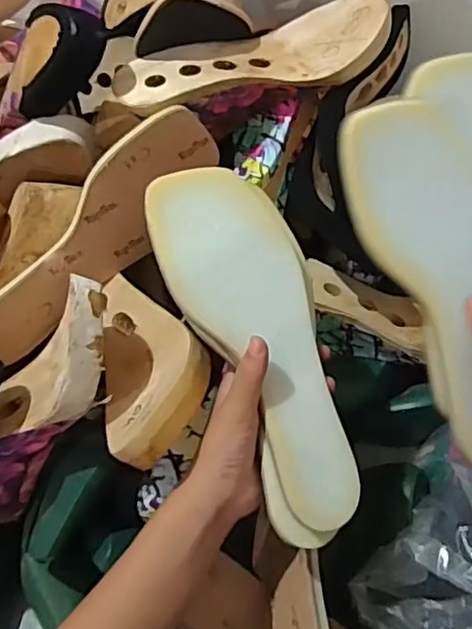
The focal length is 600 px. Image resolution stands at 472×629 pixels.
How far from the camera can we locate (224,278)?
39.9 cm

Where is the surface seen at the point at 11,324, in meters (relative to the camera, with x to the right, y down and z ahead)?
(-0.166, 0.002, 0.491)

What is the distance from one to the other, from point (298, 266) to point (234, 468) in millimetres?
135

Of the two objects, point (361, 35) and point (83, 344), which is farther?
point (361, 35)

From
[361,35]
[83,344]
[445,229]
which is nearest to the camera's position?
[445,229]

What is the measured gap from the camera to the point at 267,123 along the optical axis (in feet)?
1.699

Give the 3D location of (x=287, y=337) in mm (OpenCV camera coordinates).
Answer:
(37, 12, 403)

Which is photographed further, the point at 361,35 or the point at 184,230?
the point at 361,35

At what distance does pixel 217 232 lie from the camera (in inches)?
15.76

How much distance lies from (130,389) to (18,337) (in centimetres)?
10.3

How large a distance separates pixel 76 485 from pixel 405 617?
0.264 metres

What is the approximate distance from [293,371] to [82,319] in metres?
0.140

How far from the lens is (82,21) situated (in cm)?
42.6

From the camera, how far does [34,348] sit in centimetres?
50.6

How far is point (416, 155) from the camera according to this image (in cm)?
34.7

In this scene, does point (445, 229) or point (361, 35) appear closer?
point (445, 229)

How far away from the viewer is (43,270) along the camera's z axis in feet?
1.600

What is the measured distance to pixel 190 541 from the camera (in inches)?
15.62

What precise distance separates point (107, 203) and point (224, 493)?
0.229m

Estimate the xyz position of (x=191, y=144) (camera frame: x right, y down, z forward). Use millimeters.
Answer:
(-33, -138, 473)

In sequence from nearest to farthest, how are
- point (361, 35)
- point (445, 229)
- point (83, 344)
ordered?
point (445, 229) < point (83, 344) < point (361, 35)

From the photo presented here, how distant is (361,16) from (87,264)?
0.308m

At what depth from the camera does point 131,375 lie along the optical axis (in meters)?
0.473
